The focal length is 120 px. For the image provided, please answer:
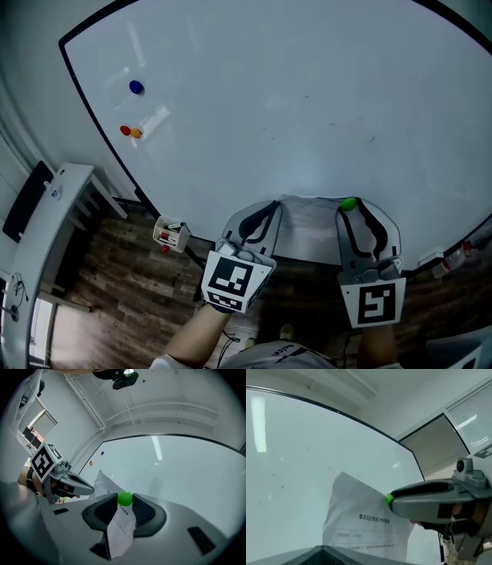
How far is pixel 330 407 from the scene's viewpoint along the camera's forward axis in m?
0.35

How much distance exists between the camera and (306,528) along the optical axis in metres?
0.14

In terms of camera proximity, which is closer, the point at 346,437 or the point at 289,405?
the point at 289,405

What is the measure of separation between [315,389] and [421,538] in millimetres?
2327

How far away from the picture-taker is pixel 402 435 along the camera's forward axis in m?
1.88

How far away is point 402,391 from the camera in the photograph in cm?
195.3

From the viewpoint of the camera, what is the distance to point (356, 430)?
0.38 m

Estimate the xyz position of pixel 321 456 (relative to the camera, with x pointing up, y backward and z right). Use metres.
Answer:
(0.023, -0.223, -0.093)

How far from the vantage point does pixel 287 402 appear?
230 mm

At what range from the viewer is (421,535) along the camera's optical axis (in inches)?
16.63

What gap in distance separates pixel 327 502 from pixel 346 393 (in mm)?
2197

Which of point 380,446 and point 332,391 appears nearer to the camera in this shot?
point 380,446

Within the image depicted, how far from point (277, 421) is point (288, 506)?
181 mm

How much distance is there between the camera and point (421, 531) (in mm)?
428

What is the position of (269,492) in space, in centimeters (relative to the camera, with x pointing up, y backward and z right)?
(-3.2, -11.8, -13.4)

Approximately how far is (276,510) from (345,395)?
225.9cm

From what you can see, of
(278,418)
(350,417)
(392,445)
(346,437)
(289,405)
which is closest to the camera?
(278,418)

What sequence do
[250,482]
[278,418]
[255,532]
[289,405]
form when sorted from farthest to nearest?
[289,405] → [278,418] → [250,482] → [255,532]

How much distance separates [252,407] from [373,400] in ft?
7.91

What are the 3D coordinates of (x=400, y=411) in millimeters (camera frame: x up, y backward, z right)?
(876, -1950, 534)

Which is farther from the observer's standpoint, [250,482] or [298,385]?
[298,385]

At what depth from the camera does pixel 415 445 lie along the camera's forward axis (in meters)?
3.32

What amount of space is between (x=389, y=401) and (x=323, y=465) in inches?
87.26
